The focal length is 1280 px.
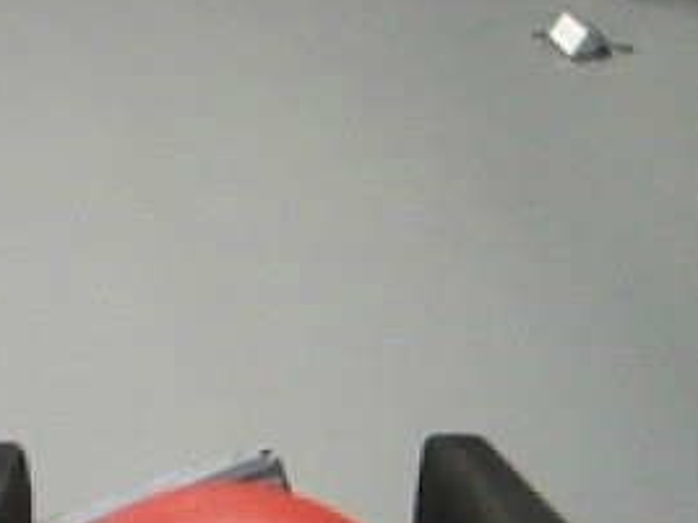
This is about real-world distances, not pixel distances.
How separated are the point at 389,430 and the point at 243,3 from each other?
1.045 m

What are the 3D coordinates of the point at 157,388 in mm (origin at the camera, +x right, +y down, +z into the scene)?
(-230, 154, 1537)

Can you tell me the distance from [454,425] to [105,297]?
1.594 ft

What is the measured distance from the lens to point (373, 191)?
184.8 cm

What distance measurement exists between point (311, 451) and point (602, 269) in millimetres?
496

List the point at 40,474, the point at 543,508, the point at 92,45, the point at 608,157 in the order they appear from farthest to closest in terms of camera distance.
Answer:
the point at 92,45 > the point at 608,157 > the point at 40,474 > the point at 543,508

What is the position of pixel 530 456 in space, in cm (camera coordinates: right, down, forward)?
(20.0, 21.7, 147.2)

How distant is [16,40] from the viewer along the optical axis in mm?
2175

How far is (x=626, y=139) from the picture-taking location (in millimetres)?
1955

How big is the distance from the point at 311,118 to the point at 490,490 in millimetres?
1903

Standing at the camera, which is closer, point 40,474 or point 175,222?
point 40,474

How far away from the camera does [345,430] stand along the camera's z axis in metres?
1.492

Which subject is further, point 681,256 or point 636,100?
point 636,100

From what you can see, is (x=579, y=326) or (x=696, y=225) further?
(x=696, y=225)

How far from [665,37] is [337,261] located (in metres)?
0.798

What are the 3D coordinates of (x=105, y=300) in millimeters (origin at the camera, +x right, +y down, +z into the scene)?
(-317, 51, 1658)

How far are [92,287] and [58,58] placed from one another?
608 mm

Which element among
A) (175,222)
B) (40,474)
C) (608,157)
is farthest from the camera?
(608,157)

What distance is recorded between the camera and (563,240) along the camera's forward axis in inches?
69.43

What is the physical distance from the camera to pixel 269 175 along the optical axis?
1.875m

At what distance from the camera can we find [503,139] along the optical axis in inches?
76.88

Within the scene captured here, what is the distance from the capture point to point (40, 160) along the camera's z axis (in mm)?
1900

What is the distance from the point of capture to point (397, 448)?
4.833 ft
